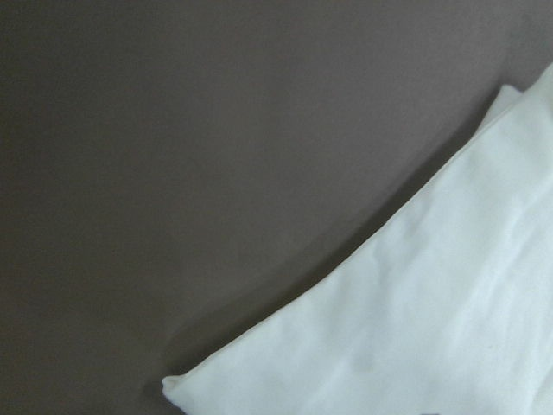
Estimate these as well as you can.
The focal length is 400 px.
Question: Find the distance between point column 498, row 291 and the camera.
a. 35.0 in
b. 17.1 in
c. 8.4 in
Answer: c

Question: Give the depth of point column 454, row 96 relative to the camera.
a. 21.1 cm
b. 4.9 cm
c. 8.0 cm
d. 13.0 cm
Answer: a

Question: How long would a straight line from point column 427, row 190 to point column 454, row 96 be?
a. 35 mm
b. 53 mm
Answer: b

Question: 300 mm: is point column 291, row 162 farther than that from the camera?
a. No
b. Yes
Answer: a

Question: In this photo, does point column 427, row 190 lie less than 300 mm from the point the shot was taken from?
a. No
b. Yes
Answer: b

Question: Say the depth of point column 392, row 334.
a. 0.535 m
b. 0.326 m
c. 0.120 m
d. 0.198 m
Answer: d

